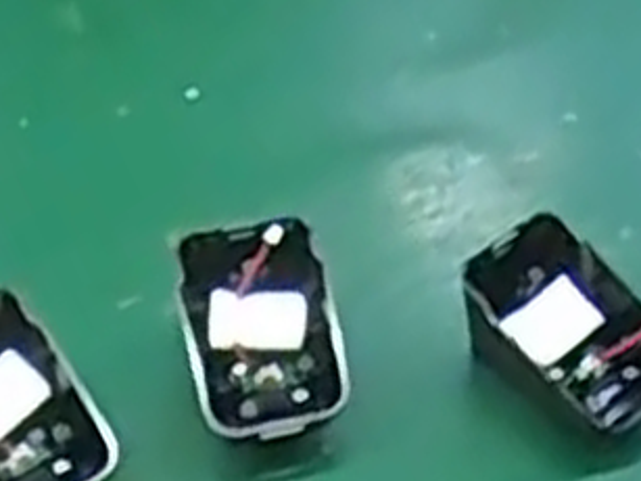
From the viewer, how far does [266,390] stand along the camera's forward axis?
0.493 metres

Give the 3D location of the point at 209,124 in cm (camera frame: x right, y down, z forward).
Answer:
(-4.1, -4.4, 60.6)

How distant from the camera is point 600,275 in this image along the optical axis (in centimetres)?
49.7

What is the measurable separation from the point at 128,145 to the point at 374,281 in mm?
118

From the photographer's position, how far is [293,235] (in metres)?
0.499

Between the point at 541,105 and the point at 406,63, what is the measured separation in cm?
6.1

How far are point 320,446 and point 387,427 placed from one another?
0.021 m

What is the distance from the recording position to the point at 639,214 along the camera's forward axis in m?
0.551

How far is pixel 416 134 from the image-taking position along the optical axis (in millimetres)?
588

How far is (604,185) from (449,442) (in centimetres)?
12.5

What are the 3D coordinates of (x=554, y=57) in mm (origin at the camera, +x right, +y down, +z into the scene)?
(91, -72, 620)

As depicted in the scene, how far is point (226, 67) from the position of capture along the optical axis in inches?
24.72

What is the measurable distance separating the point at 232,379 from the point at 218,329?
0.017m

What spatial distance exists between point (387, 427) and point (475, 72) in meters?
0.180

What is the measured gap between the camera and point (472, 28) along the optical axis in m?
0.641

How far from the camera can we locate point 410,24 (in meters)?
0.648

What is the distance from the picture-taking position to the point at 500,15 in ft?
2.118

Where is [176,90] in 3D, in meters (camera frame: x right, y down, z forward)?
(-0.055, -0.057, 0.621)
